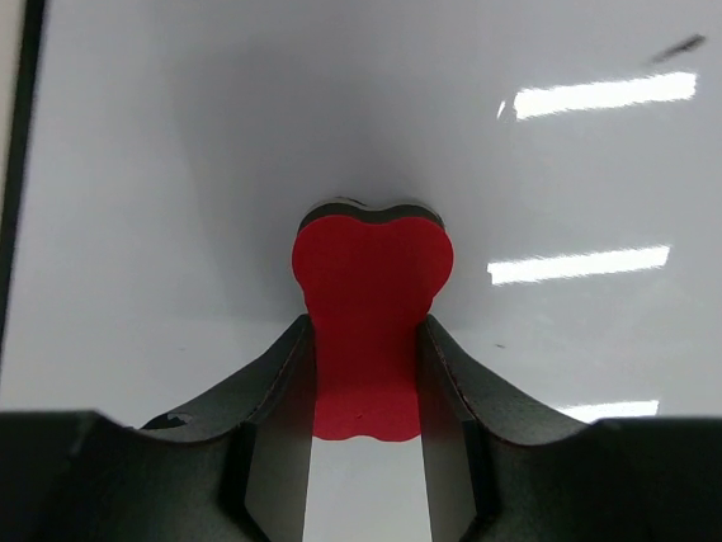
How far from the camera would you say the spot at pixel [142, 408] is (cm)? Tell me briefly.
The estimated depth of the spot at pixel [142, 408] from the camera is 18.8 cm.
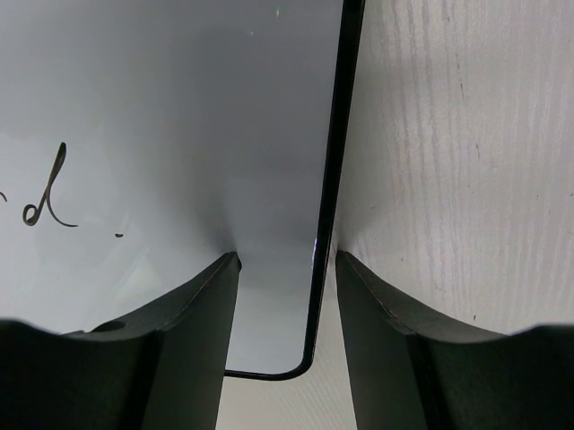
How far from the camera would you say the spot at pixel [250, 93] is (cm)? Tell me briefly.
The estimated depth of the spot at pixel [250, 93] from the camera is 11.0 cm.
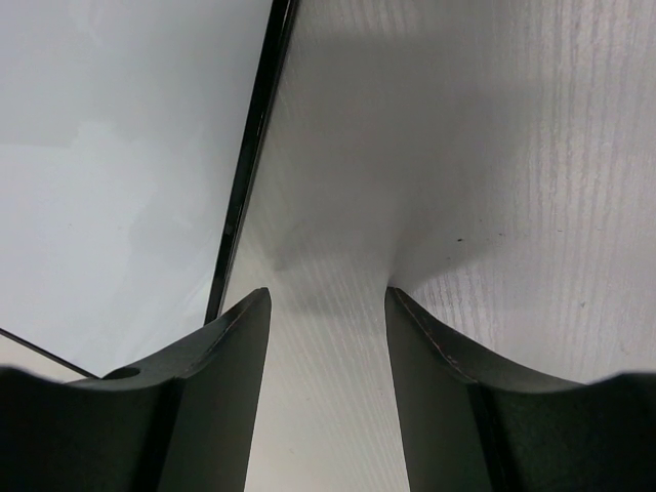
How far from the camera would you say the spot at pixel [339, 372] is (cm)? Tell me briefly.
The estimated depth of the spot at pixel [339, 372] from the camera is 18.7 cm.
